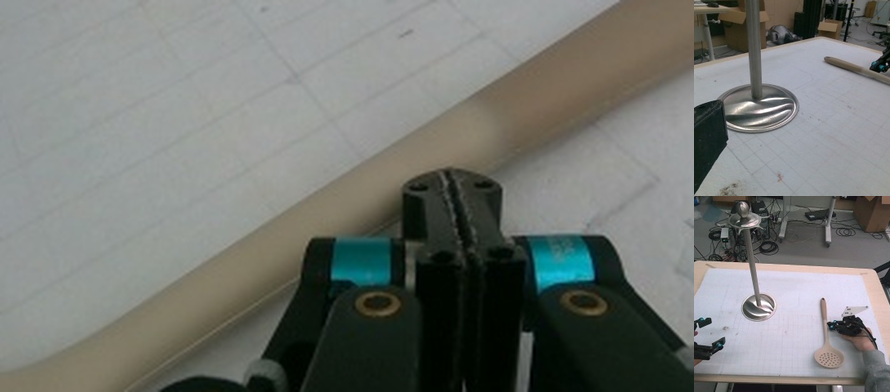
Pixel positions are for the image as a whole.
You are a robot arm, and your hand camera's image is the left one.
the handle located at <561, 98> depth estimate (m) = 0.10
closest between point <82, 222> and point <344, 21> = point <82, 222>
point <177, 13> behind point <623, 189> (depth) (m) = 0.05
point <224, 68> depth (m) = 0.15
